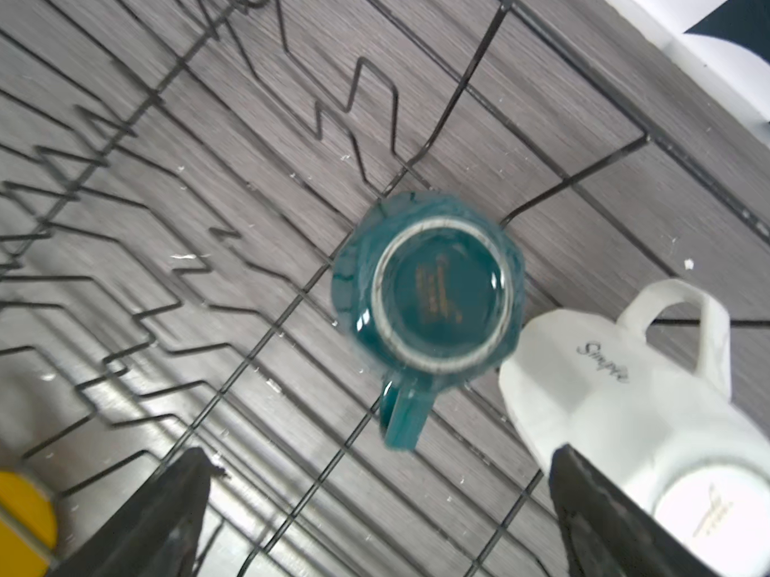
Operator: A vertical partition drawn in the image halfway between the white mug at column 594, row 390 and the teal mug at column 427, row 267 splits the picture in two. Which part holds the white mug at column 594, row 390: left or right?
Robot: right
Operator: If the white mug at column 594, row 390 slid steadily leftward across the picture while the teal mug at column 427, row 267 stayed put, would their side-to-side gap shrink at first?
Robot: yes
